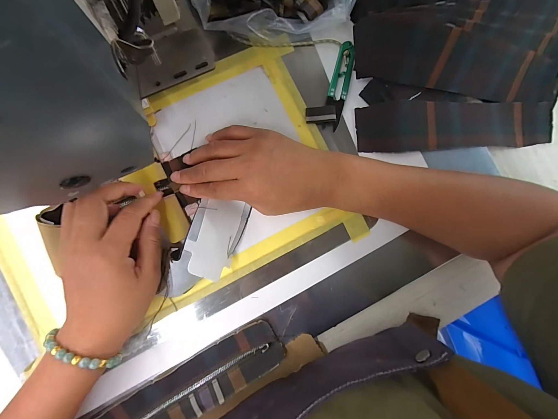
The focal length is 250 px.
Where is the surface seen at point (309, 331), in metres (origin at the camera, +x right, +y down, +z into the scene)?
(0.034, 0.135, 0.273)

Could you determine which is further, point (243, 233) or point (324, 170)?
point (243, 233)

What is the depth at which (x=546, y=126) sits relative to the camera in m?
0.329

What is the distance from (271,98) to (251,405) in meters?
0.310

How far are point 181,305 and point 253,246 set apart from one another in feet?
0.320

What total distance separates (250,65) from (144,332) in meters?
0.316

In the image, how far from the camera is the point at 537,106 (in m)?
0.326

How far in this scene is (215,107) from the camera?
0.282 metres

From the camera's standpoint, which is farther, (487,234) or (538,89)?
(538,89)

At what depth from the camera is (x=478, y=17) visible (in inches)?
10.14

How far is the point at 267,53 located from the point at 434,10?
176 mm

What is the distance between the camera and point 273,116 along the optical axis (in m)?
0.289

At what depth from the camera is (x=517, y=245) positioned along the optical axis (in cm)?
23.1

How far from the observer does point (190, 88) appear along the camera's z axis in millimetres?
281

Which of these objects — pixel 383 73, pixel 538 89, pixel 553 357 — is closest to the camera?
pixel 553 357

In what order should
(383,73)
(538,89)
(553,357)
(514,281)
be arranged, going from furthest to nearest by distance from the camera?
(538,89) > (383,73) > (514,281) > (553,357)

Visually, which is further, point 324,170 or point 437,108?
point 437,108

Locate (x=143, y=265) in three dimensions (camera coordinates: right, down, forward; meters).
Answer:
(-0.124, 0.051, 0.225)

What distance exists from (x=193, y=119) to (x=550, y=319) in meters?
0.366

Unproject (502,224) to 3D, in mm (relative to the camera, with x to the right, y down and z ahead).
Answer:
(206, 14, 228)

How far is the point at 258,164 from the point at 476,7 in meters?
0.279

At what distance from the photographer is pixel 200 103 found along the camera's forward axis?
0.281 m

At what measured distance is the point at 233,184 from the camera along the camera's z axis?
0.234 metres
